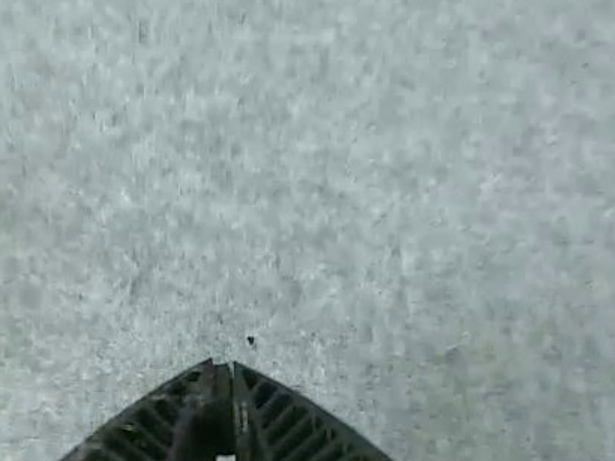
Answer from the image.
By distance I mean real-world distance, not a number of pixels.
**Question:** Between the point at (152, 129) and the point at (26, 194), how far is it? No need to be exact. Say it as you would aloud.
**Answer:** five centimetres

**Question:** In this picture, how far from the camera is the point at (300, 36)? No need to be exact. Say it as you would aloud.
**Answer:** twenty-nine centimetres

**Question:** how far away is the point at (152, 129) from the camera in this shot
No need to be exact. Say it as you would aloud.
**Answer:** twenty-seven centimetres

**Question:** Could you estimate how far the point at (26, 194) is from the camera? No need to be exact. Say it as you would aloud.
**Answer:** twenty-five centimetres

**Question:** Estimate the distance from the camera to the point at (18, 424). No need to be exact. Say it as you would aloud.
**Answer:** twenty-two centimetres

